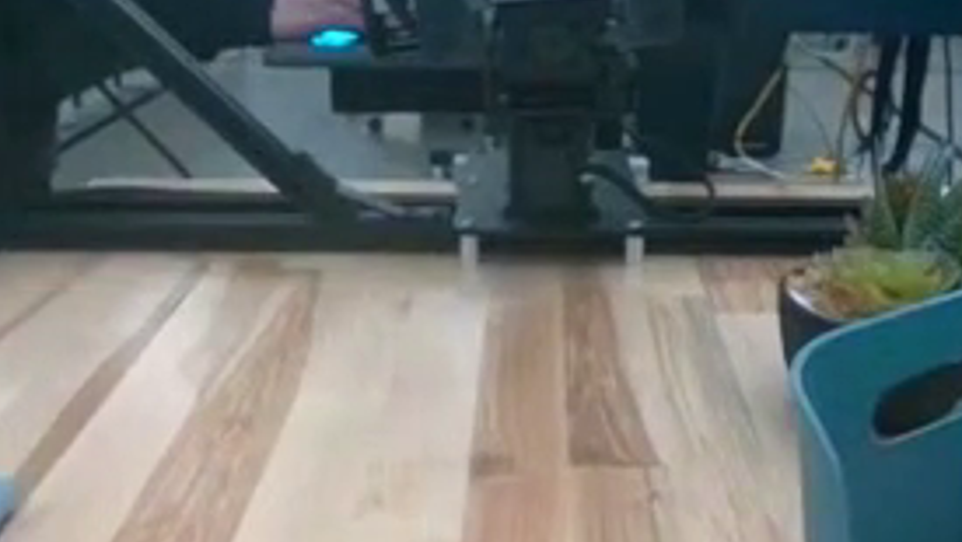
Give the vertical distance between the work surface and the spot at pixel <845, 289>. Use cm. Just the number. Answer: 7.2
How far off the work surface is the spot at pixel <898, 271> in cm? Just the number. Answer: 8.2
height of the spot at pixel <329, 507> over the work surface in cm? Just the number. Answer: 0.0
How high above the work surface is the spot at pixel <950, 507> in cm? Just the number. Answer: 5.2
